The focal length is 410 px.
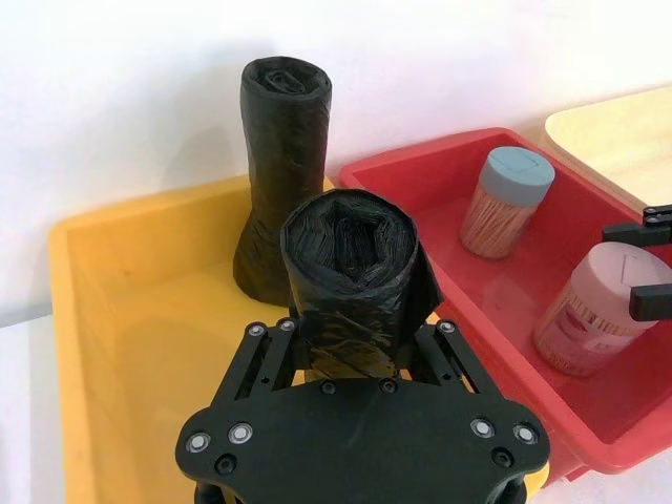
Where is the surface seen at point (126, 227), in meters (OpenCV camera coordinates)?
(-0.141, -0.018, 0.278)

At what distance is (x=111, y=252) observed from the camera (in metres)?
0.28

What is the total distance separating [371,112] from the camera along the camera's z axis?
0.31 m

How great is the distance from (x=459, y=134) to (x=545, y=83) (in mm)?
98

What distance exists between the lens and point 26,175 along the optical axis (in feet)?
0.78

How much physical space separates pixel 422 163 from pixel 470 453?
0.29m

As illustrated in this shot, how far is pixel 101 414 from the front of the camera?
0.20 m

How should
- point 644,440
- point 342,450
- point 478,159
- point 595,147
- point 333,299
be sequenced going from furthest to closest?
point 595,147, point 478,159, point 644,440, point 333,299, point 342,450

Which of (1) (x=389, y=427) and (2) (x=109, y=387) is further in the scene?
(2) (x=109, y=387)

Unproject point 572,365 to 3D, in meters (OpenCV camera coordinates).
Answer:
(0.163, 0.077, 0.281)

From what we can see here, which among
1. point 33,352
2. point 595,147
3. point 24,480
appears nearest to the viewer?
point 24,480

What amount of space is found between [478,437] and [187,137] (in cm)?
24.2

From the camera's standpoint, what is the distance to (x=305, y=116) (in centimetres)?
20.2

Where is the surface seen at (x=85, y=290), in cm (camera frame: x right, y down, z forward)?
(-15.4, 2.3, 25.3)

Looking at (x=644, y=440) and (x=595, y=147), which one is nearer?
(x=644, y=440)

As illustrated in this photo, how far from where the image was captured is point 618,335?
0.24 m

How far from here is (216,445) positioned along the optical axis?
10.7 cm

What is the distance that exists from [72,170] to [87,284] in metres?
0.07

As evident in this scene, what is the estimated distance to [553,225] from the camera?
35.9 cm

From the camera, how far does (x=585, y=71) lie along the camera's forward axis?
398 millimetres

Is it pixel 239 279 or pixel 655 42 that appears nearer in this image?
pixel 239 279

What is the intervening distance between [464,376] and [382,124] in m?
0.23

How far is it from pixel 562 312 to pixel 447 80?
0.19m
